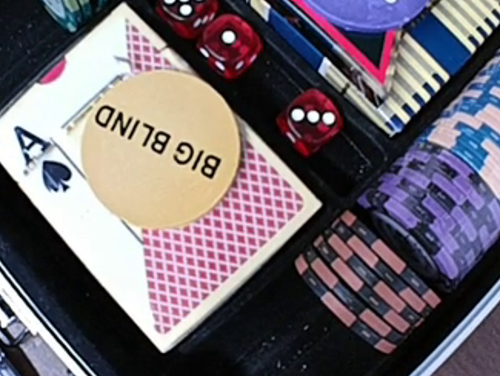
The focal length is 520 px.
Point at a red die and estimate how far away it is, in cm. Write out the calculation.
Pixel: (310, 122)
Edges: (289, 138), (332, 103)
Size in pixels = sqrt((332 - 289)**2 + (138 - 103)**2) = 55 px
Physical size ~ 1.8 cm
Distance = focal length * physical size / size in pixels = 520 * 1.8 / 55 = 17.0 cm
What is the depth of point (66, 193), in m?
0.155
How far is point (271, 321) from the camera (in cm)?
16.4
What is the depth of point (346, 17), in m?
0.141
